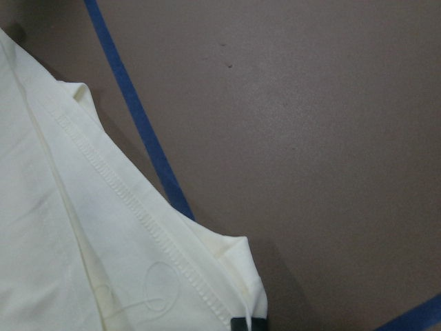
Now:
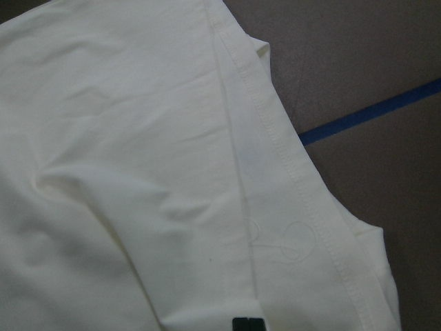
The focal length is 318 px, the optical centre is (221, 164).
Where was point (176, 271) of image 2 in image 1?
out of view
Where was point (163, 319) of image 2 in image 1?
out of view
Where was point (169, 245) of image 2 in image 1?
out of view
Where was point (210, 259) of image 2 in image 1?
out of view
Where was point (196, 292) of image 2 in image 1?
out of view
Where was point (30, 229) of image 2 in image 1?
out of view
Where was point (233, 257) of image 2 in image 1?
out of view
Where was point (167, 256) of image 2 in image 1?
out of view
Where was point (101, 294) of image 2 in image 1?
out of view
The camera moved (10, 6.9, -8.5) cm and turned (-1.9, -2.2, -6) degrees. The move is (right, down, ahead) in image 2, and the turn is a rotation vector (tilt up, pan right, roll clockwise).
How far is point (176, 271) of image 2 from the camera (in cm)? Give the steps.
Match in image 1: out of view, so can't triangulate
Depth ≈ 21.3 cm
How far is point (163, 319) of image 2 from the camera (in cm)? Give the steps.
Match in image 1: out of view, so can't triangulate
Depth ≈ 20.3 cm
